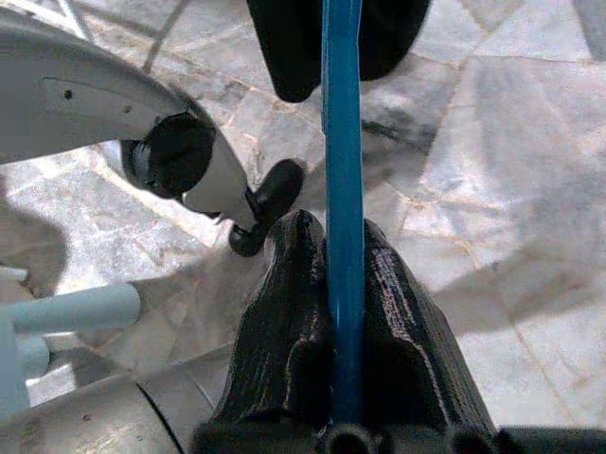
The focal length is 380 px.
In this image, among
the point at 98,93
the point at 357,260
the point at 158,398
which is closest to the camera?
the point at 357,260

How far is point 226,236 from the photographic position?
0.694 metres

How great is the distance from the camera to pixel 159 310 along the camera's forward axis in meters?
0.712

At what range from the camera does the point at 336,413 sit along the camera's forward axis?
0.199ft

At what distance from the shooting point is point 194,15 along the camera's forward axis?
0.795 metres

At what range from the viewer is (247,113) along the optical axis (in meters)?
0.722

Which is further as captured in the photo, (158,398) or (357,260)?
(158,398)

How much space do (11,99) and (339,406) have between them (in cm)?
24.6

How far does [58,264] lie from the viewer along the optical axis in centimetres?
80.2

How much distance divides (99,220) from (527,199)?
798mm

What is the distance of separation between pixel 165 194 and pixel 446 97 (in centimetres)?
50.5

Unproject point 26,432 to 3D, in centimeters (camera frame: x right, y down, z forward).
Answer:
(-10.6, 7.9, 14.6)

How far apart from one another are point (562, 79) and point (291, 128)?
44.9cm

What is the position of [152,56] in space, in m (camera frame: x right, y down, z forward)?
(-0.324, -0.364, 0.814)

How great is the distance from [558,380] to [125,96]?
65.2cm

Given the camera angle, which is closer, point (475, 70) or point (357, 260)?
point (357, 260)

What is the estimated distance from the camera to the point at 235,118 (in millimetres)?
729

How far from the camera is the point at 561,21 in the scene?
617mm

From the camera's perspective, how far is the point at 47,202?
0.839 metres

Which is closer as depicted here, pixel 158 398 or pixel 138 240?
pixel 158 398

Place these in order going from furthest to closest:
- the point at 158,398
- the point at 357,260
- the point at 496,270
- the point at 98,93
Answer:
the point at 496,270, the point at 98,93, the point at 158,398, the point at 357,260

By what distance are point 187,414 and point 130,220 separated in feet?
2.191

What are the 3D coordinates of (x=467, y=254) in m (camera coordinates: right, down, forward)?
(0.260, 0.047, 0.606)
